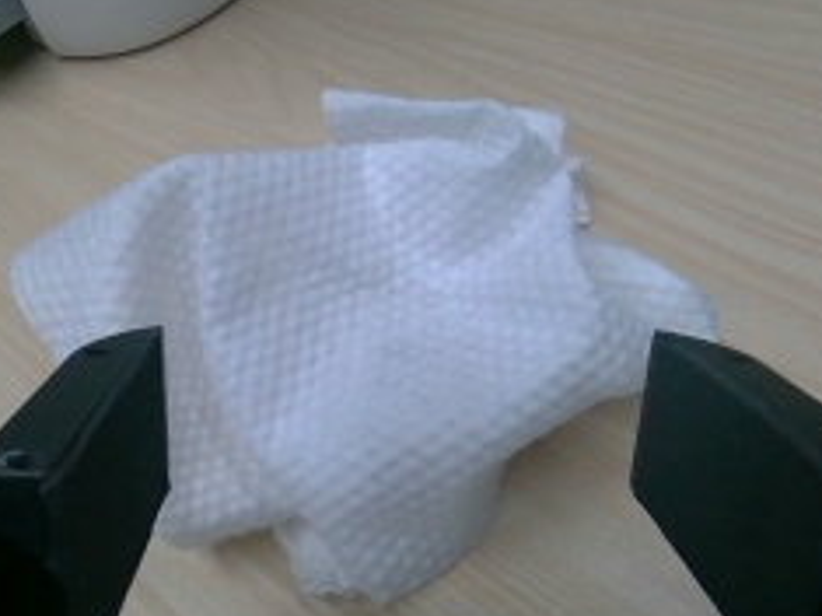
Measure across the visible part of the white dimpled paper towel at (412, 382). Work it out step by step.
Real size: about 8.3 cm
Endpoints: (270, 152), (492, 512)
Size in the image = sqrt((492 - 270)^2 + (512 - 152)^2) = 423 px
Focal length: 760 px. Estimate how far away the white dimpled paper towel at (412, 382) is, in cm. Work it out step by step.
Distance = focal length * real size / size in the image = 760 * 8.3 / 423 = 14.9 cm
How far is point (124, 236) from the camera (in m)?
0.141
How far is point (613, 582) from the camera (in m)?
0.144
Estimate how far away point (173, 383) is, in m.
0.148
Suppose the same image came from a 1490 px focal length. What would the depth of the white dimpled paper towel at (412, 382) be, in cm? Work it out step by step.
Distance = focal length * real size / size in the image = 1490 * 8.3 / 423 = 29.2 cm
